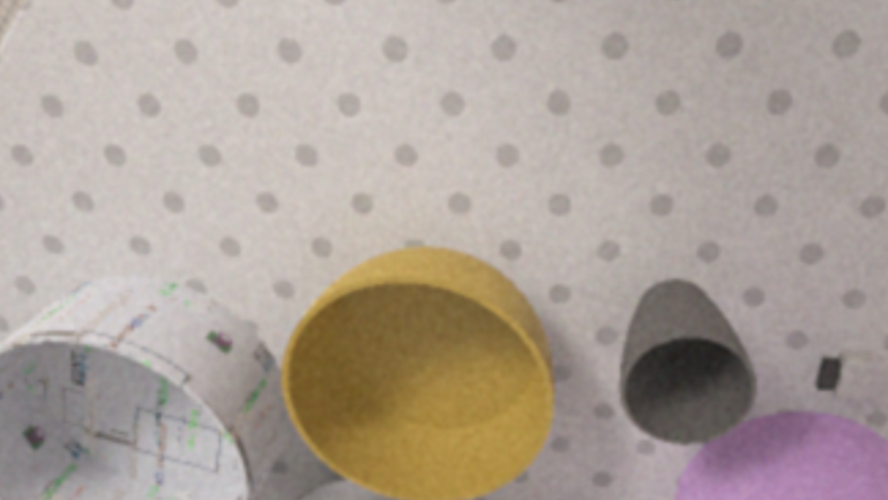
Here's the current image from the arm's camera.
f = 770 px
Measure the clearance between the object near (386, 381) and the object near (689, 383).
0.028 meters
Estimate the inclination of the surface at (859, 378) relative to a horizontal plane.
1°
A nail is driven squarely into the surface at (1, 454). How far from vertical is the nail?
90°
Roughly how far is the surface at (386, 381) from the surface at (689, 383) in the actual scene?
0.143 meters
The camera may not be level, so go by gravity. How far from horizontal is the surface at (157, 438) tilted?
0°
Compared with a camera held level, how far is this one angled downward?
63°
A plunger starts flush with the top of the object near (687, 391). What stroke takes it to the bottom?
0.058 meters
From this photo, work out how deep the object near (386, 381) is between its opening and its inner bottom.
0.043 meters
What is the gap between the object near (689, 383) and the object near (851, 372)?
0.050 meters
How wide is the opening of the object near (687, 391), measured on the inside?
0.047 meters
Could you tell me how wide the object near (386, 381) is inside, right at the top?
0.109 meters
